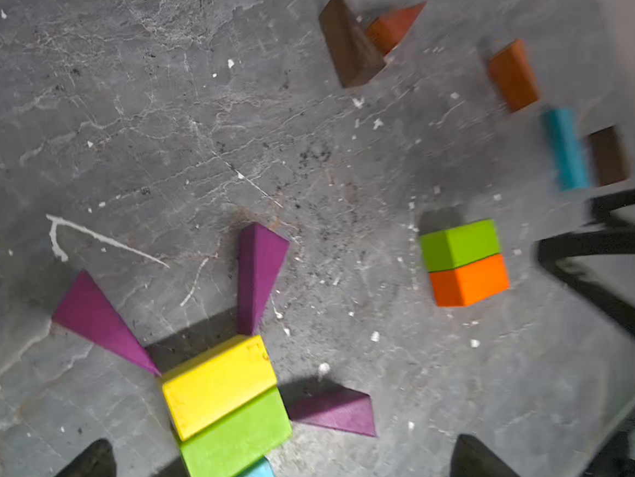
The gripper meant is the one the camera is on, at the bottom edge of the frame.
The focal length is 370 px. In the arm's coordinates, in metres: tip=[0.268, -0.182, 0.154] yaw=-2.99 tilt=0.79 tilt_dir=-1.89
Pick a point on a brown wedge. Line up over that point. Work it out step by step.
Brown wedge: at (349, 43)
Spot straight below the gripper: (196, 399)
Error right in the image ≈ 0.106 m
Error up in the image ≈ 0.238 m
Image right, in the arm's axes = (cos(yaw), sin(yaw)) = (cos(-2.99), sin(-2.99)) = (-0.989, -0.151)
Image up, in the arm's axes = (-sin(yaw), cos(yaw)) = (0.151, -0.989)
Move = error right × image right + error up × image up = 0.106 × (-0.989, -0.151) + 0.238 × (0.151, -0.989) = (-0.069, -0.251) m
New position = tip + move = (0.268, -0.182) + (-0.069, -0.251) = (0.199, -0.433) m
Length of the move = √((-0.069)² + (-0.251)²) = 0.260 m
Lined up to begin with (within 0.02 m)? 0.260 ≥ 0.02, so no
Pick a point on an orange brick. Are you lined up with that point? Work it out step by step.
Orange brick: at (468, 288)
Spot straight below the gripper: (196, 399)
Error right in the image ≈ 0.213 m
Error up in the image ≈ 0.067 m
Image right, in the arm's axes = (cos(yaw), sin(yaw)) = (cos(-2.99), sin(-2.99)) = (-0.989, -0.151)
Image up, in the arm's axes = (-sin(yaw), cos(yaw)) = (0.151, -0.989)
Move = error right × image right + error up × image up = 0.213 × (-0.989, -0.151) + 0.067 × (0.151, -0.989) = (-0.201, -0.098) m
New position = tip + move = (0.268, -0.182) + (-0.201, -0.098) = (0.067, -0.280) m
Length of the move = √((-0.201)² + (-0.098)²) = 0.224 m
Lined up (within 0.02 m)? 0.224 ≥ 0.02, so no
